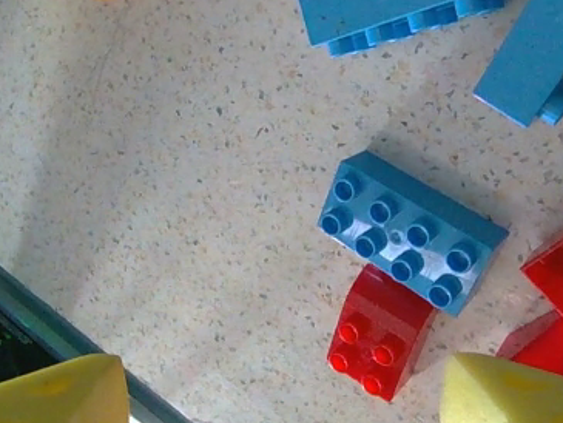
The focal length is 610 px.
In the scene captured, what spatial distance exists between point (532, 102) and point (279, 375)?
195mm

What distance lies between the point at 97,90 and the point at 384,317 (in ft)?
0.666

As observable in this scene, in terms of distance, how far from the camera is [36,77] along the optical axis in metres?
0.366

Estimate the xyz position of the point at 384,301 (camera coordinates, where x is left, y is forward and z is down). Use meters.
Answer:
(-0.040, 0.240, 0.035)

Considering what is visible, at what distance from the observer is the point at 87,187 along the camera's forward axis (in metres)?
0.365

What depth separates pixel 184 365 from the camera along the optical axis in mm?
357

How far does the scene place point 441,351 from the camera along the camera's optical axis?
0.820 feet

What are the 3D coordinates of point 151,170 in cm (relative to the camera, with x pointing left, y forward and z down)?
(7.0, 32.4, -2.2)

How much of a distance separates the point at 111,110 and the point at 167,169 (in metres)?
0.050

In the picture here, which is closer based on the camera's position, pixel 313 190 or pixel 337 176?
pixel 337 176

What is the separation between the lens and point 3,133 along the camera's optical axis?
40.6 cm

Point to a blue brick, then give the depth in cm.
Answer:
(411,233), 21.6 cm

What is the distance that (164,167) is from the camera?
12.53 inches

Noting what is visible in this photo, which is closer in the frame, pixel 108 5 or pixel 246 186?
pixel 246 186

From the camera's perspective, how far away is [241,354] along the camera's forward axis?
1.064ft

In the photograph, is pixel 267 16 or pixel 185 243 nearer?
pixel 267 16

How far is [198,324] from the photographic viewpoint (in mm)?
338
